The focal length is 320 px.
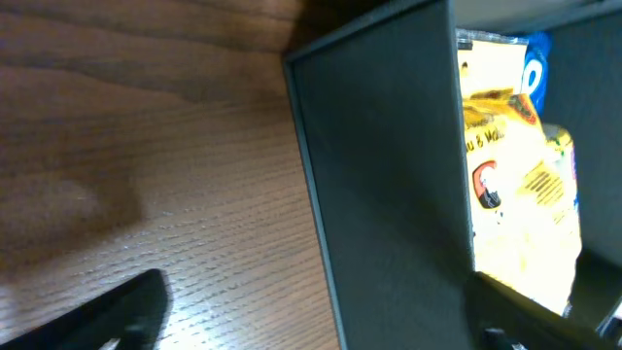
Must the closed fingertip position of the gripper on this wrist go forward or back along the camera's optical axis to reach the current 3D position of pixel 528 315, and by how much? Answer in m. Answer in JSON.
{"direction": "back", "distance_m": 0.028}

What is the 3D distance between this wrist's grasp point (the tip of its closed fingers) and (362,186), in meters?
0.045

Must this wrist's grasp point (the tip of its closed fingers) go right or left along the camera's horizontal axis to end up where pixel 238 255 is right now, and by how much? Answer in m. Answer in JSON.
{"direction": "left", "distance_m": 0.032}

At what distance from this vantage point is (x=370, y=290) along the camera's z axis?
0.457 feet

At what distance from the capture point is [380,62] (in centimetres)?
9.9

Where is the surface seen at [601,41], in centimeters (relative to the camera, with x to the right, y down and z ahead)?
(16.9, -7.9, 18.4)

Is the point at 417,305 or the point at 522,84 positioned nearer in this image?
the point at 417,305

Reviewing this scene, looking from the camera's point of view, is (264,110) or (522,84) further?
(522,84)

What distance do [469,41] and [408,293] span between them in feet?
0.368

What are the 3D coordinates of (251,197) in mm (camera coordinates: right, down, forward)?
(-27, 10, 140)

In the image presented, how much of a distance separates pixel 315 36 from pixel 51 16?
0.100 metres

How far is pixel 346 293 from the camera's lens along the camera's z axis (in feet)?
0.523

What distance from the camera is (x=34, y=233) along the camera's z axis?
0.099 meters

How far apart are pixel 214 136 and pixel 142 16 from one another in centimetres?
4.9

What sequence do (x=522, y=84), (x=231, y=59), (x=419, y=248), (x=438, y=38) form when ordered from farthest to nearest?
(x=522, y=84) → (x=231, y=59) → (x=419, y=248) → (x=438, y=38)

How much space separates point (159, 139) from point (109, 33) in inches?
1.51

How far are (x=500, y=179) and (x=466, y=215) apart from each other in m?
0.050

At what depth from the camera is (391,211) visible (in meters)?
0.114

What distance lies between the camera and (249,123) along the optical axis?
5.37 inches

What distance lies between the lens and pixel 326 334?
171 millimetres

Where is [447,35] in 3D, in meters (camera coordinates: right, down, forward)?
(0.034, -0.035, 0.079)

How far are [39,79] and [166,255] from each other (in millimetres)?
72

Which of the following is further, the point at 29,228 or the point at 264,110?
the point at 264,110

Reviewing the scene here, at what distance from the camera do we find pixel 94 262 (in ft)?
0.357

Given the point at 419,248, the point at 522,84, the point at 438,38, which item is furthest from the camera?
the point at 522,84

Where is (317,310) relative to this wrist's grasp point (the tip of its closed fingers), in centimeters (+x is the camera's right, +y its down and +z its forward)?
(0.3, 3.8, 7.1)

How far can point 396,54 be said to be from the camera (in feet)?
0.305
